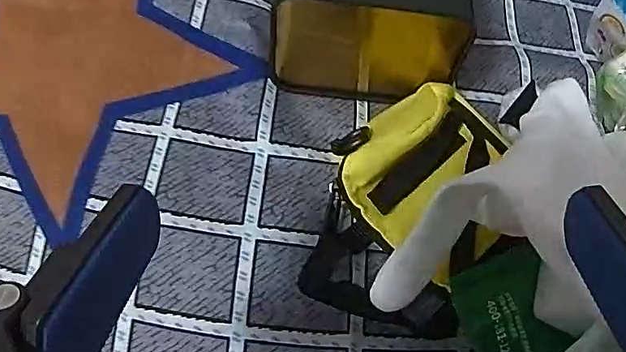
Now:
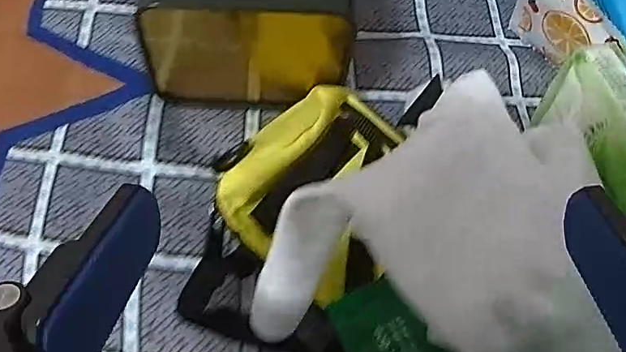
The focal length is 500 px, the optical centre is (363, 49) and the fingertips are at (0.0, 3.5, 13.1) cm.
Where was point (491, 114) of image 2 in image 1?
[583, 120]
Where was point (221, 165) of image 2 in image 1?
[342, 149]
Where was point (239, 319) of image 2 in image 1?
[356, 291]
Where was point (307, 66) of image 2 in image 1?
[415, 64]
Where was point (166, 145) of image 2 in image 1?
[280, 128]
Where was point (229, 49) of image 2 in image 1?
[342, 42]
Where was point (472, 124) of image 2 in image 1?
[571, 128]
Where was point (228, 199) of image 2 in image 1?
[349, 180]
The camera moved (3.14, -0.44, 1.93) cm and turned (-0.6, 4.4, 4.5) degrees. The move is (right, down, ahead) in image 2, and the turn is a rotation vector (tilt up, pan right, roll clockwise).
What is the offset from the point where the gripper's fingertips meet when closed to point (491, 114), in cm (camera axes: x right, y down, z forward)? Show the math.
Match in image 1: (583, 120)
Lens distortion: too large to triangulate
Estimated depth ≈ 15.8 cm
Right of the camera ≈ 4.2 cm
Down from the camera ≈ 2.1 cm
Offset = (right, down, depth) - fingertips = (4.2, 2.1, 15.8) - (0.0, 3.5, 13.1) = (4.2, -1.4, 2.7) cm
Between the fingers? no
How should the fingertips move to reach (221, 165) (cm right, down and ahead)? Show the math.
Match in image 1: (342, 149)
Lens distortion: too large to triangulate
Estimated depth ≈ 18.2 cm
Right of the camera ≈ -5.4 cm
Down from the camera ≈ 4.4 cm
Offset = (right, down, depth) - fingertips = (-5.4, 4.4, 18.2) - (0.0, 3.5, 13.1) = (-5.4, 0.9, 5.1) cm
Between the fingers? no
